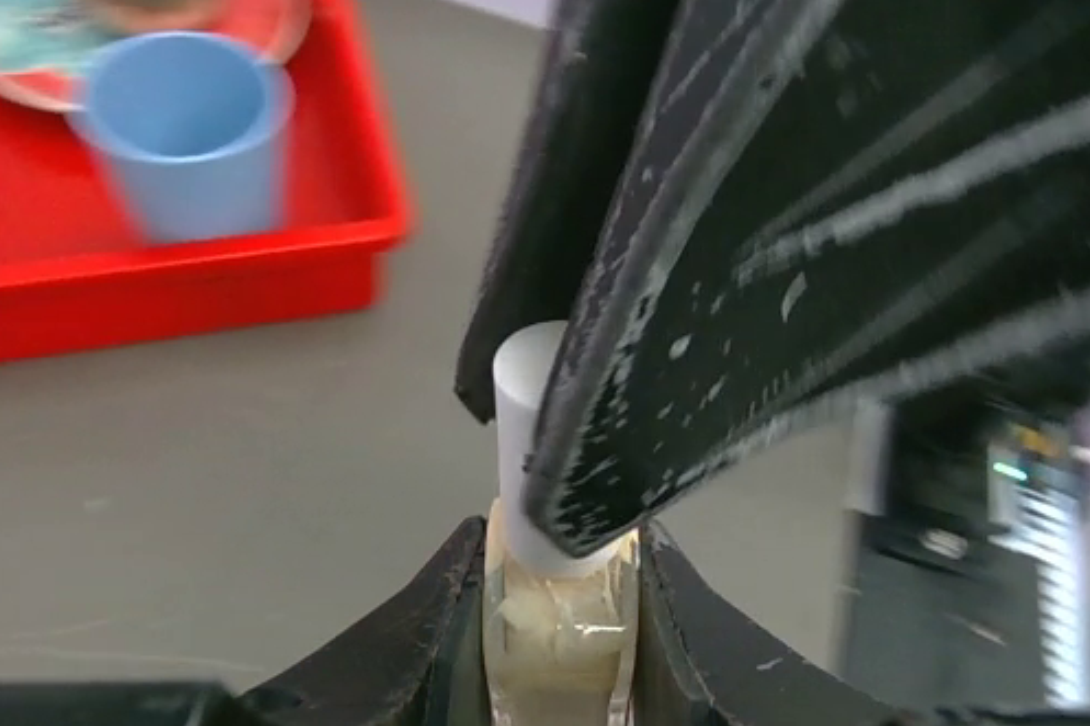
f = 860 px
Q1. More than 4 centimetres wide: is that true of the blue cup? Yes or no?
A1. yes

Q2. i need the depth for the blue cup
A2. about 42.8 centimetres

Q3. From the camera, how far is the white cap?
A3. about 9.5 centimetres

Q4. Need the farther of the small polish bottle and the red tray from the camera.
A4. the red tray

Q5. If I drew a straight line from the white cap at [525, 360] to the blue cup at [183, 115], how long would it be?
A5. about 41.0 centimetres

